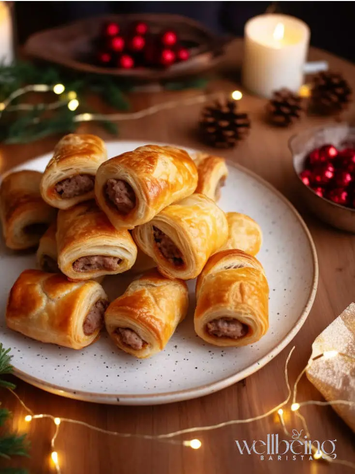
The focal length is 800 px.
Measured across, the sausage roll at [143, 183] comes to 5.2 centimetres.
Measured across, the white pillar candle at [274, 53] comes to 6.7 centimetres.
Measured across, the pine cone at [224, 124] comes to 4.9 centimetres.
Judging from the image, the sausage roll at [143, 183] is about 7.9 centimetres long.
The longest measurement of the wooden bowl at [88, 29] is around 21.7 centimetres.
In this photo, of the white pillar candle at [274, 53] and the sausage roll at [143, 183], the one closer to the camera is the sausage roll.
The pine cone at [224, 124] lies at a distance from the wooden bowl at [88, 29] of about 21.2 centimetres.
